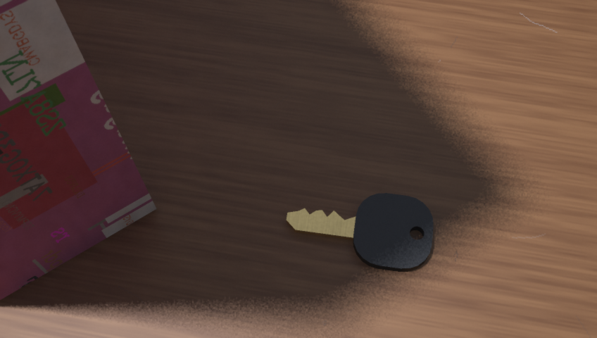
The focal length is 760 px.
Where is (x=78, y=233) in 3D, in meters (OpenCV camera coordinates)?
(-0.059, 0.017, 0.205)

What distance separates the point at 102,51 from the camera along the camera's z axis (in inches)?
9.62

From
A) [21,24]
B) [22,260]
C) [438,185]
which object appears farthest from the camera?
[438,185]

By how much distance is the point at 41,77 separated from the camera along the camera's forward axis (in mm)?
147

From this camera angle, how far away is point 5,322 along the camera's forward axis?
0.680ft

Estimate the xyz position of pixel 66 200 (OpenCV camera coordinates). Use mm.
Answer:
(-57, 8, 188)

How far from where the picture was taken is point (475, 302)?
0.681 ft

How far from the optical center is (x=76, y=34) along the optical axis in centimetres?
24.7

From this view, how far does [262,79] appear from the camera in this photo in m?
0.239

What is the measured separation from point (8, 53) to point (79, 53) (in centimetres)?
1.5

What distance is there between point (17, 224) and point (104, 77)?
71 mm

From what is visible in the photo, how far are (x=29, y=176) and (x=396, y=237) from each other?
98mm

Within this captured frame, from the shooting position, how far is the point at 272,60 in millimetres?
242

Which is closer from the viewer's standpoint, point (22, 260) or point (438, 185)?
point (22, 260)

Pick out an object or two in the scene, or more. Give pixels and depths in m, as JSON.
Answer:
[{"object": "key", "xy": [376, 230], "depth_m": 0.214}]

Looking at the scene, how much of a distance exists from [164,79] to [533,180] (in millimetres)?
116

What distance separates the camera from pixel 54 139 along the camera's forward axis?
165mm

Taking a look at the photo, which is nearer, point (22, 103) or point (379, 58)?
point (22, 103)
